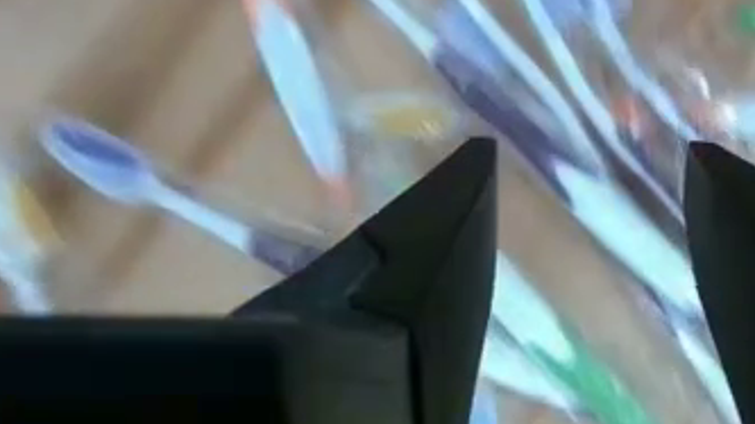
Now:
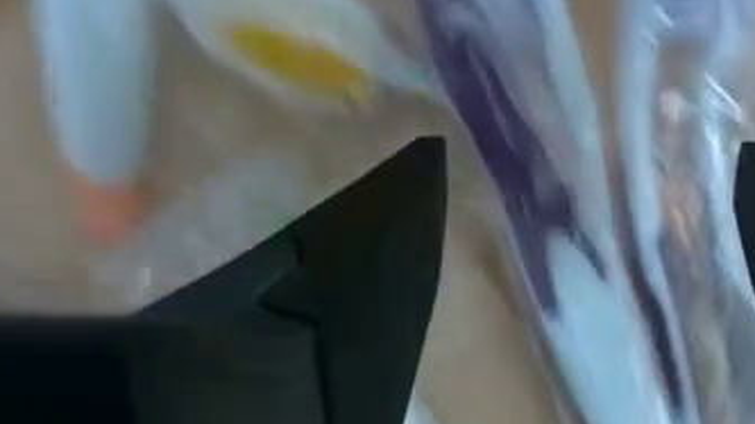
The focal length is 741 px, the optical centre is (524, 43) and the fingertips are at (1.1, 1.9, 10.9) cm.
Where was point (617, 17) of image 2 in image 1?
[536, 30]
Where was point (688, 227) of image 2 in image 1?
[636, 123]
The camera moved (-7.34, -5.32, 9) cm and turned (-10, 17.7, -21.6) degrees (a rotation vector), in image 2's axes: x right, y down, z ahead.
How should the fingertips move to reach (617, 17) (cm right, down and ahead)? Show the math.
Match in image 1: (536, 30)
Lens distortion: small
With the camera's turn undone = (536, 30) rotated by (10, -17.7, 21.6) degrees = (334, -141)
Parallax in x = 334 − 617 = -283 px
Pixels from centre = 334 − 524 = -190 px
Depth = (focal length × move right − pixels from centre × move ahead) / parallax = (741 × (-7.34) − (-190) × 9) / (-283) = (-5438.94 − (-1710)) / (-283) = -3728.94 / (-283) = 13.2 cm
Right of the camera = (x − centre x) × depth / focal length = (617 − 524) × 13.2 / 741 = 1.7 cm
Down from the camera = (y − centre y) × depth / focal length = (17 − 43) × 13.2 / 741 = -0.5 cm
Offset = (right, down, depth) − fingertips = (1.7, -0.5, 13.2) − (1.1, 1.9, 10.9) = (0.6, -2.4, 2.3) cm
Between the fingers? no
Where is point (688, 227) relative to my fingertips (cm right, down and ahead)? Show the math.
Match in image 1: (636, 123)
Lens distortion: small
With the camera's turn undone = (636, 123) rotated by (10, -17.7, 21.6) degrees = (397, -12)
Parallax in x = 397 − 688 = -291 px
Pixels from centre = 397 − 524 = -127 px
Depth = (focal length × move right − pixels from centre × move ahead) / parallax = (741 × (-7.34) − (-127) × 9) / (-291) = (-5438.94 − (-1143)) / (-291) = -4295.94 / (-291) = 14.8 cm
Right of the camera = (x − centre x) × depth / focal length = (688 − 524) × 14.8 / 741 = 3.3 cm
Down from the camera = (y − centre y) × depth / focal length = (227 − 43) × 14.8 / 741 = 3.7 cm
Offset = (right, down, depth) − fingertips = (3.3, 3.7, 14.8) − (1.1, 1.9, 10.9) = (2.2, 1.8, 3.9) cm
Between the fingers? no
